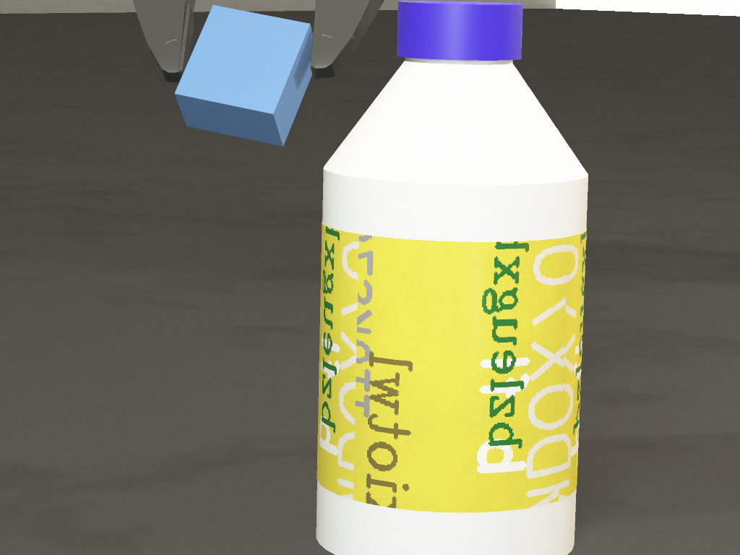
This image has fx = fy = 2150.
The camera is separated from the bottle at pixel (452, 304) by 0.495 metres.
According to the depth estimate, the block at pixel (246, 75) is 0.617 metres from the camera.
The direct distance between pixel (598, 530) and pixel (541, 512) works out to 0.040 metres.
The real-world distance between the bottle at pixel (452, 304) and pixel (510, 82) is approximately 0.056 metres.
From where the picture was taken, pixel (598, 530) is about 0.547 metres away.
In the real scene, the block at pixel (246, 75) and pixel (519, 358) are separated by 0.156 metres, point to point.
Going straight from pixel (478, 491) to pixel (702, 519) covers 0.085 metres.
